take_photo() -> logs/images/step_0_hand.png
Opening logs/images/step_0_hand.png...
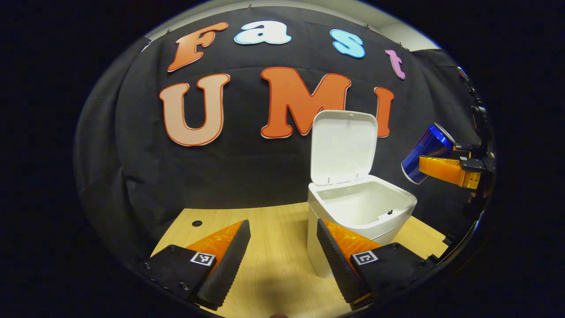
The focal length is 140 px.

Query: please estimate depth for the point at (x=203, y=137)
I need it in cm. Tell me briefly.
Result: Somewhere near 44.8 cm.
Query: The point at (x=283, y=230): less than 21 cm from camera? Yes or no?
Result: No.
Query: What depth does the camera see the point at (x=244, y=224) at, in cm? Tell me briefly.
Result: It's roughly 13.4 cm from the lens.
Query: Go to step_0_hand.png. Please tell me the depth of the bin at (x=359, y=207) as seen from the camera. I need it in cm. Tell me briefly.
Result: Somewhere near 37.7 cm.
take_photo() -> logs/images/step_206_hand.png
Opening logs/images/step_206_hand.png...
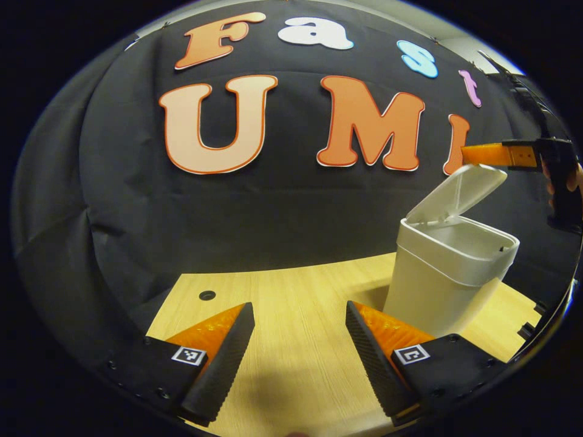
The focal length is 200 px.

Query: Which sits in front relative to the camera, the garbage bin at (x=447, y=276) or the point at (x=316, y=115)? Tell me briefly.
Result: The garbage bin at (x=447, y=276) is nearer the lens.
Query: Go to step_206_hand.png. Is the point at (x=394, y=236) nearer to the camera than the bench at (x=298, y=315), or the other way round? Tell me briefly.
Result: The nearer one is the bench at (x=298, y=315).
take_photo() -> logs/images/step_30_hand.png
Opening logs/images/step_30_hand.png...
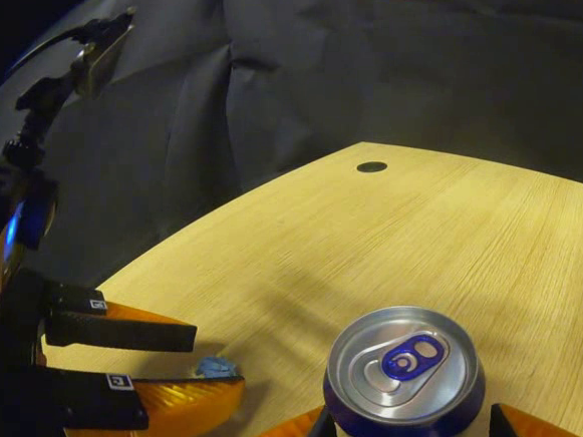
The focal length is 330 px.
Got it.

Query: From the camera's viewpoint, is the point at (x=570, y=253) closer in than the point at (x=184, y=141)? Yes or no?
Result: Yes.
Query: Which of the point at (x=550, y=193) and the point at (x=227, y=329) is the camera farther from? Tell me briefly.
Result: The point at (x=550, y=193) lies farther out.
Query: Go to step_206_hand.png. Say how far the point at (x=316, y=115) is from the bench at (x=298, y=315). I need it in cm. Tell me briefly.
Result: Somewhere around 58.2 cm.
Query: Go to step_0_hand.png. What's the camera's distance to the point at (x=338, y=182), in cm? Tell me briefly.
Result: It's about 34.4 cm away.
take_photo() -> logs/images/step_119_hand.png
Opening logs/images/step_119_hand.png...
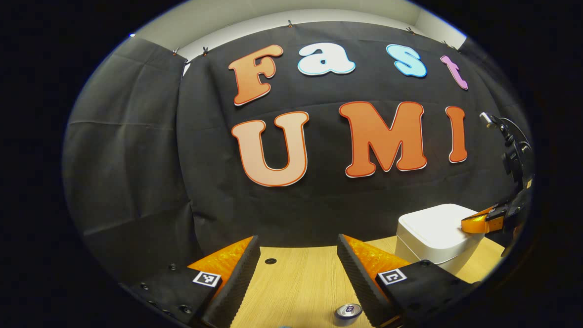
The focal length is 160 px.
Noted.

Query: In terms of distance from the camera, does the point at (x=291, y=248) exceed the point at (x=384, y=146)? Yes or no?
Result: Yes.
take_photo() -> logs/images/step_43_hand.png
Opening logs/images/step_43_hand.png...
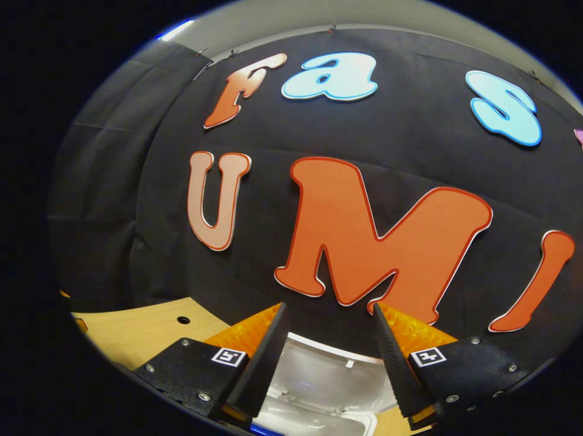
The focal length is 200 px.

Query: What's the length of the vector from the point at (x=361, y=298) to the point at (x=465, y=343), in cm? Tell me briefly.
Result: Roughly 26.1 cm in a straight line.
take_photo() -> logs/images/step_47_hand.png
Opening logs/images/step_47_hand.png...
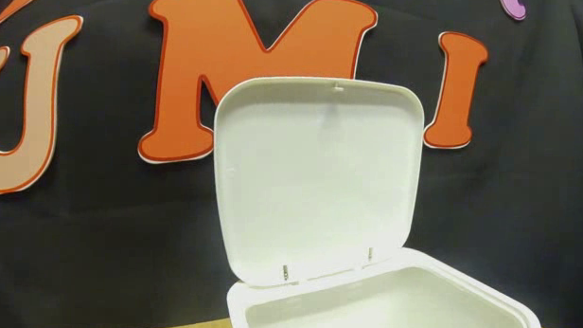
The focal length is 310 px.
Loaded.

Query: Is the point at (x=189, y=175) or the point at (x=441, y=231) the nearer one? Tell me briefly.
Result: The point at (x=189, y=175).
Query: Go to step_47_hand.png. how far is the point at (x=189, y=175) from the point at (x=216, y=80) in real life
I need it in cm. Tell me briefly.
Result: I get 16.0 cm.
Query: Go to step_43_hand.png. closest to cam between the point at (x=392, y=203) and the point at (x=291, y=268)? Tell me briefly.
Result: The point at (x=392, y=203) is closest.
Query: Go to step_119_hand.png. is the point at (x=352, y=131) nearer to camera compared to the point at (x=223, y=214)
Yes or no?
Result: Yes.
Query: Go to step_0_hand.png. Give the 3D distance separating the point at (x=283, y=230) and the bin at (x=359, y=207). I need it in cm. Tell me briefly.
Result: Around 31.5 cm.
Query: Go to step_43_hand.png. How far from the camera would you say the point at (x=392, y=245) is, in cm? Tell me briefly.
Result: Looks like 24.7 cm.
